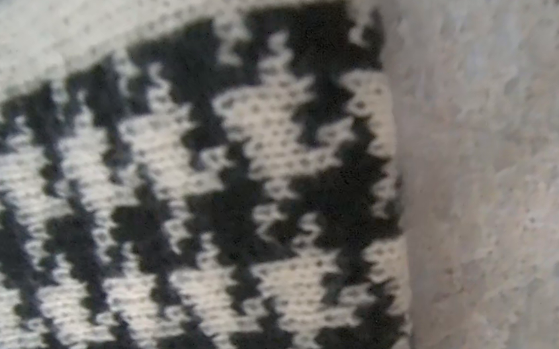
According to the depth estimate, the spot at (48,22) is 96 millimeters from the camera.
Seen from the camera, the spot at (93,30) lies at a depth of 91 millimeters.
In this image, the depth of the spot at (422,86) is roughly 83 millimeters.
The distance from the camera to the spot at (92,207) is 95 millimeters.
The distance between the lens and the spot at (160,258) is 90 millimeters.
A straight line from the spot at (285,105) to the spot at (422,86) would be 26 millimeters long.
